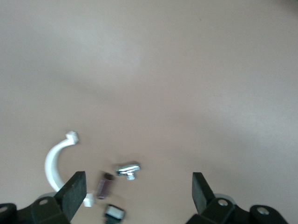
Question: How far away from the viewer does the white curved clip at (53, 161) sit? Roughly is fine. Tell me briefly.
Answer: 47 cm or so.

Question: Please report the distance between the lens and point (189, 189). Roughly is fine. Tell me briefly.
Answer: I'd estimate 46 cm.

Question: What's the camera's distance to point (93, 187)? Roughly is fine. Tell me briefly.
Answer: I'd estimate 48 cm.

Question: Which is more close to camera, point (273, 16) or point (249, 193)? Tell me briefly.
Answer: Point (273, 16) is closer.

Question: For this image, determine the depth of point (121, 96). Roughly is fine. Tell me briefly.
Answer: I'd say 44 cm.

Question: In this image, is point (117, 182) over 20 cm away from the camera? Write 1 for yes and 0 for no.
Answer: 1

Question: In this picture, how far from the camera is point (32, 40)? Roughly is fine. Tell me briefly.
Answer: The depth is 43 cm.

